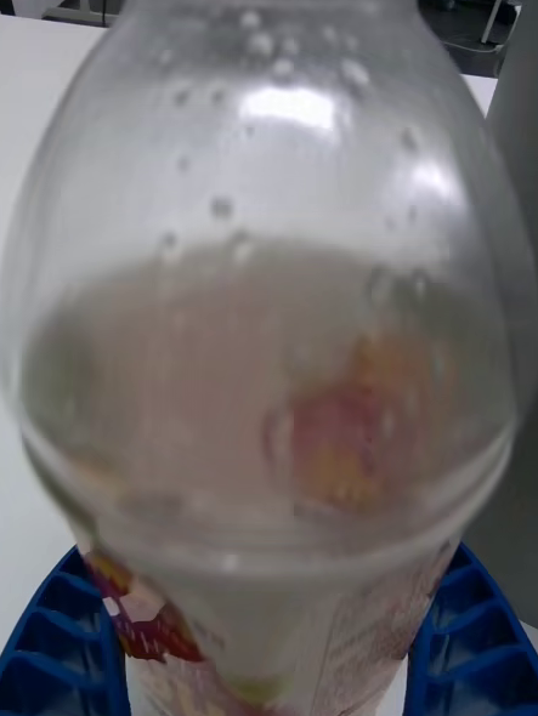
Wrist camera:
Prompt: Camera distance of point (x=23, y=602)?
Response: 0.171 m.

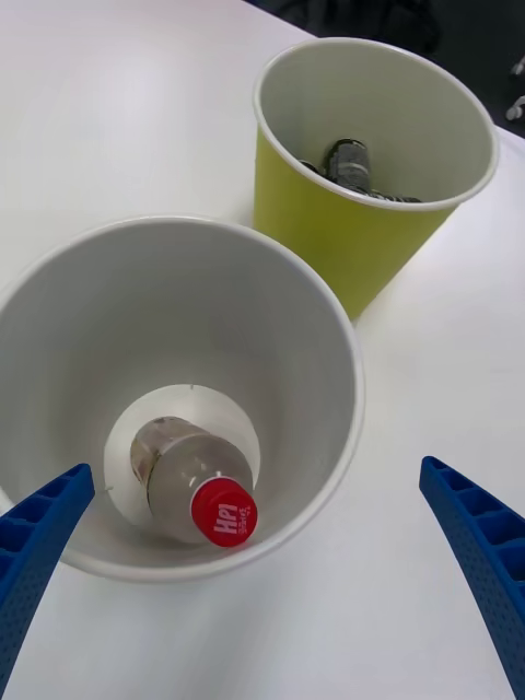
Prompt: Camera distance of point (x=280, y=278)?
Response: 0.292 m.

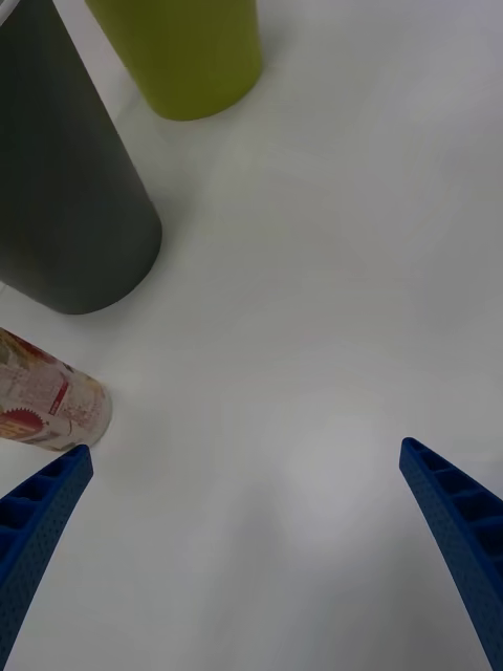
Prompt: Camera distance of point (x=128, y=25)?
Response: 0.390 m.

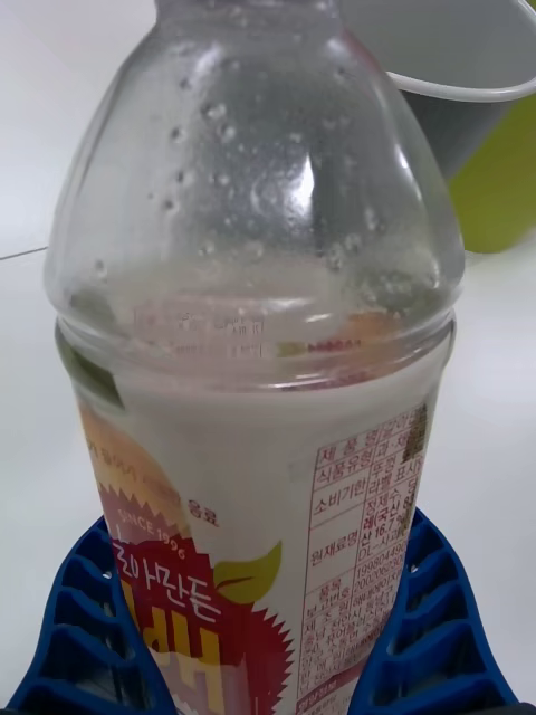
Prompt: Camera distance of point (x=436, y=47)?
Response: 0.313 m.

